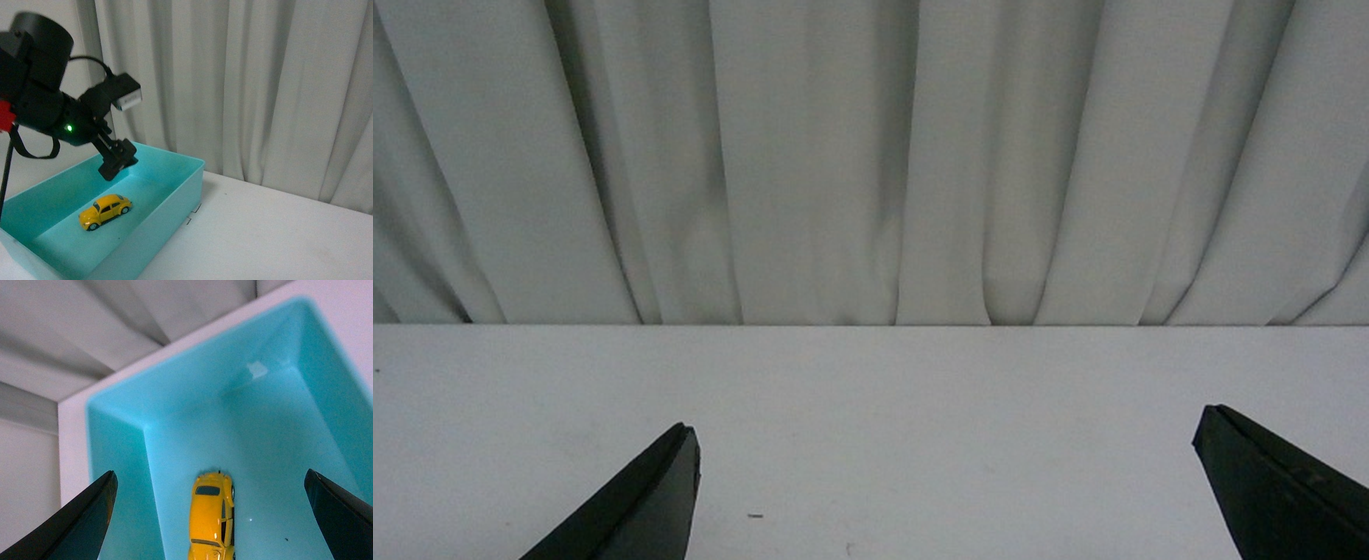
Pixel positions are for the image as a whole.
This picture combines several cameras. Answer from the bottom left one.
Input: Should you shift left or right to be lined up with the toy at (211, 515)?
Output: right
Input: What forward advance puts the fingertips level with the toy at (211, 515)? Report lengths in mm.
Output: 77 mm
